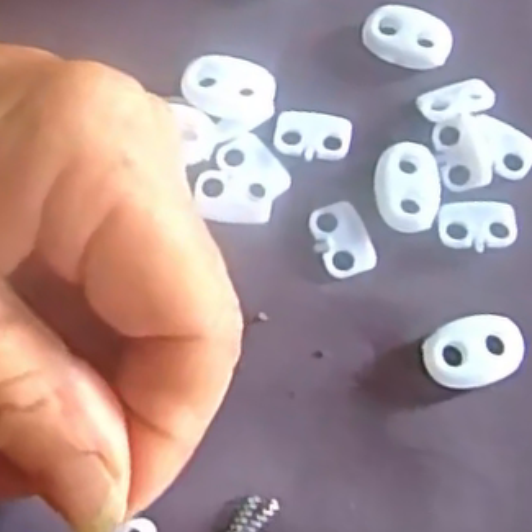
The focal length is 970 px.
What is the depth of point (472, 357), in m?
0.216
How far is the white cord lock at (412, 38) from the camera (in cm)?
24.8
